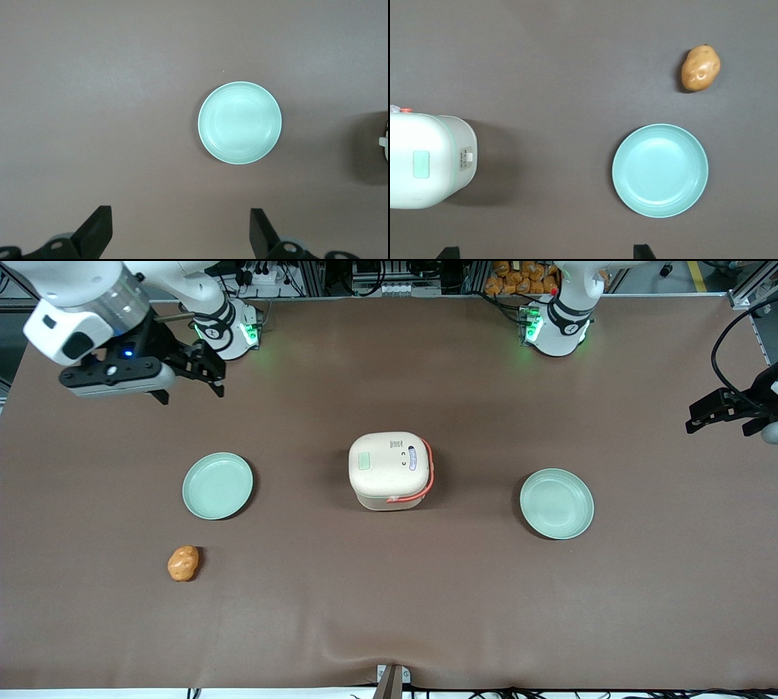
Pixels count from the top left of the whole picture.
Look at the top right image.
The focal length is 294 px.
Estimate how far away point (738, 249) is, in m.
0.639
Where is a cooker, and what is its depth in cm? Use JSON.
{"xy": [406, 159], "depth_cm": 47.0}
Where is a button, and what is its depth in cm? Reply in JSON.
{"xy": [421, 164], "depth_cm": 47.0}
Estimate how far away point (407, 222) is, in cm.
67.5
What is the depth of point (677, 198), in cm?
62.6
